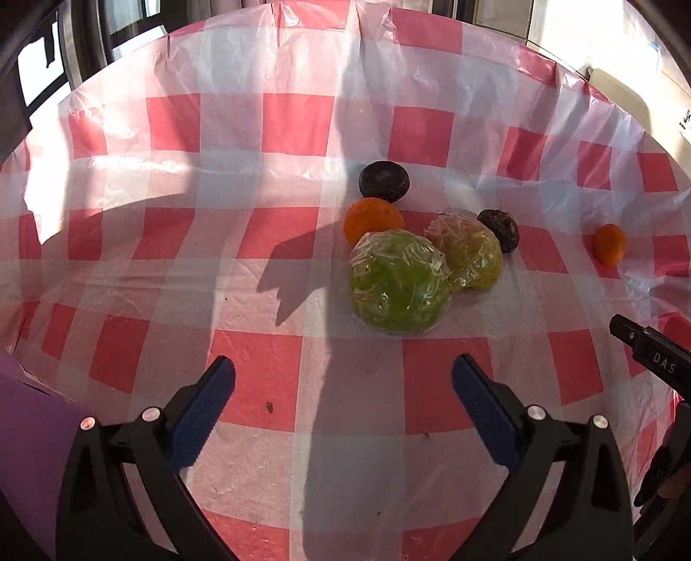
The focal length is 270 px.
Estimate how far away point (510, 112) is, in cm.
16.7
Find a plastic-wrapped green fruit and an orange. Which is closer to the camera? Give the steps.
Plastic-wrapped green fruit: at (399, 275), depth ≈ 12.4 cm
Orange: at (370, 215), depth ≈ 16.0 cm
Compare the depths: 12.4 < 16.0
Answer: plastic-wrapped green fruit
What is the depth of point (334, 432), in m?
0.120
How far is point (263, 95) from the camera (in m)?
0.161
